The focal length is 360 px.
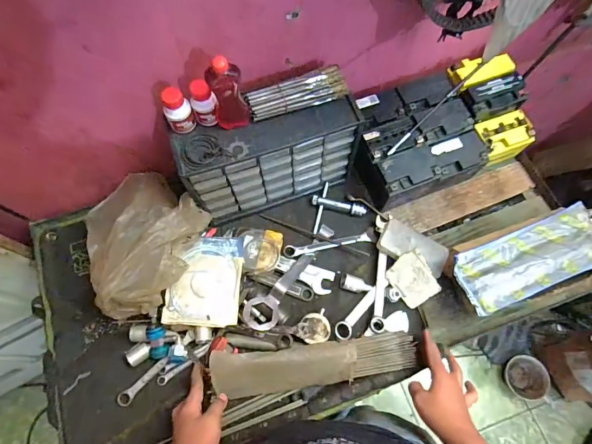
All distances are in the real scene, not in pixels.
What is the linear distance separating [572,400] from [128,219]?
1516mm

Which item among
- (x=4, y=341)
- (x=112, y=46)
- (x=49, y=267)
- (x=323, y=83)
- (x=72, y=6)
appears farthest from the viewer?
(x=4, y=341)

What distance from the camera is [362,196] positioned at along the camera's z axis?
2.433 feet

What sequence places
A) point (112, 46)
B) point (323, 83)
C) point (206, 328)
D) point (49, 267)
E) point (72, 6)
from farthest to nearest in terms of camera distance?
point (49, 267)
point (206, 328)
point (323, 83)
point (112, 46)
point (72, 6)

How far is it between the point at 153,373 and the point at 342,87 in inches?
22.53

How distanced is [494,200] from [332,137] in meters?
0.395

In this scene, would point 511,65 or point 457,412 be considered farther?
point 511,65

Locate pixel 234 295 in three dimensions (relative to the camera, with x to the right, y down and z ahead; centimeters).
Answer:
(-10.9, 13.0, 64.4)

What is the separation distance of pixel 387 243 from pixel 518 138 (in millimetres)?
334

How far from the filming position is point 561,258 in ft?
2.061

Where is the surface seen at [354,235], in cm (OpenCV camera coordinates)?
(11.5, 2.6, 71.6)

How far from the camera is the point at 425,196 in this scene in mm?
757

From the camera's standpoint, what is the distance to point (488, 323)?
66.4 cm

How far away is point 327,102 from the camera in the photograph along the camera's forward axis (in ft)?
1.902

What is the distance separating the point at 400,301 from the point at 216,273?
342 mm

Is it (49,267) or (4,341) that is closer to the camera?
(49,267)

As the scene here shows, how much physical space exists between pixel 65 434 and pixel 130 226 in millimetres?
354

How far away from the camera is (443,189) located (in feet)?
2.489

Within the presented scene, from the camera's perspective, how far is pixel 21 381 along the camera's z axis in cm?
123.8

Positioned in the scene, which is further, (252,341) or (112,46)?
(252,341)

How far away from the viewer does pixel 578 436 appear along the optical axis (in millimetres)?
1220

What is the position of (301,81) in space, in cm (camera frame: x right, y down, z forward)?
(0.8, -21.8, 56.5)

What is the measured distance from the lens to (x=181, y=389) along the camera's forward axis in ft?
2.032
